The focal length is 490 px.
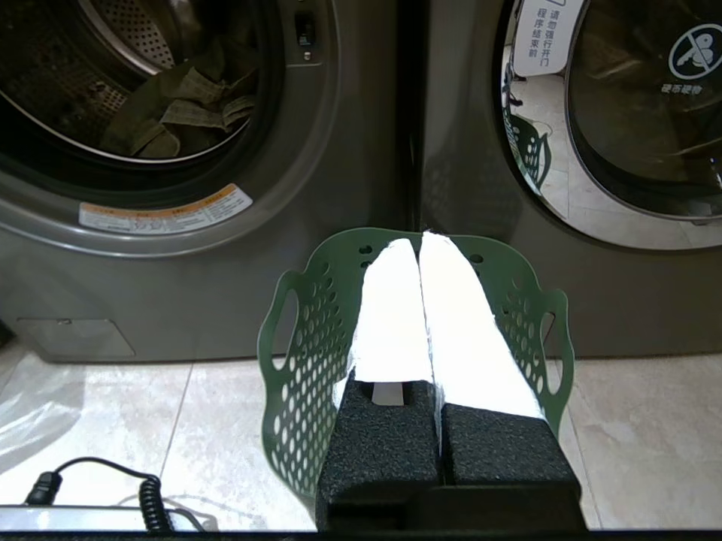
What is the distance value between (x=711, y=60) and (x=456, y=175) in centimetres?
27.7

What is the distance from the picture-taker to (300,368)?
2.038 feet

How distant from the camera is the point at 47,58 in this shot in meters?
0.832

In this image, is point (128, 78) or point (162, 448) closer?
point (162, 448)

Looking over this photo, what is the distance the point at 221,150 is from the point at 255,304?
0.238m

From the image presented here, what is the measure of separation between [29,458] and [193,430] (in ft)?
0.842

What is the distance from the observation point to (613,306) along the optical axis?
74.7cm

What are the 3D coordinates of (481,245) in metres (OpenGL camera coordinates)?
(0.163, 0.034, -0.654)

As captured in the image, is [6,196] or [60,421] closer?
[6,196]

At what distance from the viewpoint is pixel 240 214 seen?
667 millimetres

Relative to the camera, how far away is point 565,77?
47.4cm

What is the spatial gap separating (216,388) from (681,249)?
2.467 feet

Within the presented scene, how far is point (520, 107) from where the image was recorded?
19.92 inches

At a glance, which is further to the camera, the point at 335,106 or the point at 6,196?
the point at 6,196

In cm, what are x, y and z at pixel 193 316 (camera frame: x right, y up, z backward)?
(-26.5, -7.3, -78.7)

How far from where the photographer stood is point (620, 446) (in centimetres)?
76.0

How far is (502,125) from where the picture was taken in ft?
1.742

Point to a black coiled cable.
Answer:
[150, 496]
